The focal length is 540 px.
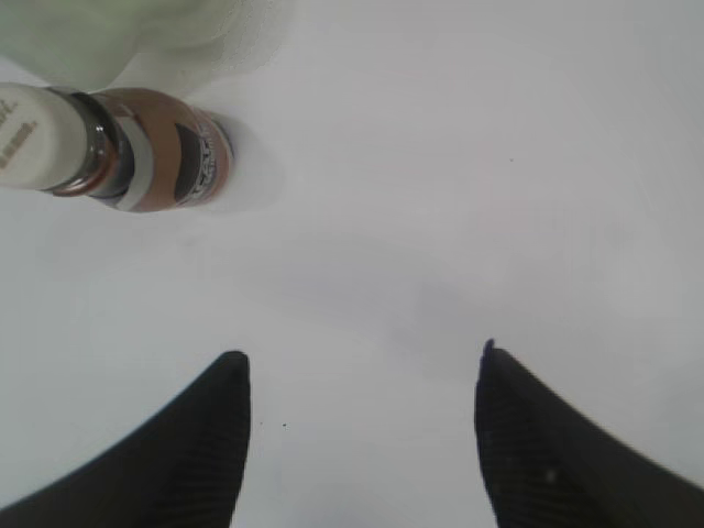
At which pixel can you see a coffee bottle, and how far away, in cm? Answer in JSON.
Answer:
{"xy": [133, 154], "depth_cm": 21.2}

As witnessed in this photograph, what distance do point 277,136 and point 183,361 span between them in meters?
0.153

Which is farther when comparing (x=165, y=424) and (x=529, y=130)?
(x=529, y=130)

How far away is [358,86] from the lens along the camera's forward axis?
1.047 ft

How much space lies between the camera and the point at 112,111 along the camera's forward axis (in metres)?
0.202

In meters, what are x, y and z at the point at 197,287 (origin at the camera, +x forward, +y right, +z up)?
(0.338, -0.096, -0.026)

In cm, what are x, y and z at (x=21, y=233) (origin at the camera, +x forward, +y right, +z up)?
(33.7, -20.4, 0.7)

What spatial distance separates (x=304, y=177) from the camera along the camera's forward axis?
0.327 metres

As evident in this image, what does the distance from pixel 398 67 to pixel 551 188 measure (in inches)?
4.55

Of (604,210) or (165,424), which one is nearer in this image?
(165,424)

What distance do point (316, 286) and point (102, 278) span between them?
13.3cm

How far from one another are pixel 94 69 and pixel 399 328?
240mm

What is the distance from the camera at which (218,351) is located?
34.3cm

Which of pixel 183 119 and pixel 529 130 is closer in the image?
pixel 183 119

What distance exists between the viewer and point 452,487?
0.350 m

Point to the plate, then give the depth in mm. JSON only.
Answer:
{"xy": [111, 33], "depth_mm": 313}

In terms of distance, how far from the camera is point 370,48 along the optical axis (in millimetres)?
316

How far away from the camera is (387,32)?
0.315 metres

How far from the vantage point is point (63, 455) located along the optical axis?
1.164ft
